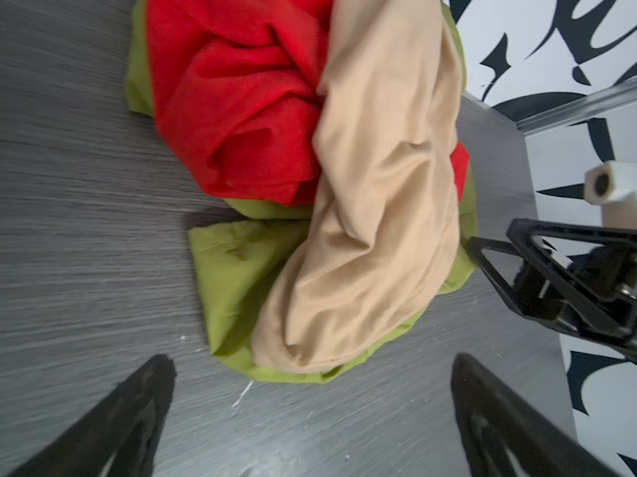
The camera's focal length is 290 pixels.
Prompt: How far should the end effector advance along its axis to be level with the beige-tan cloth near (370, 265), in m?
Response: The beige-tan cloth near (370, 265): 0.070 m.

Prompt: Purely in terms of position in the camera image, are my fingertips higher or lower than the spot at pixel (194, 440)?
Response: The fingertips are higher in the camera image.

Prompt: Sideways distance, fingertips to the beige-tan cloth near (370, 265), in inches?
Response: 1.5 in to the right or so.

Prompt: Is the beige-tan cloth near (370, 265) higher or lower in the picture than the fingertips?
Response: In the picture, the beige-tan cloth near (370, 265) appears higher than the fingertips.

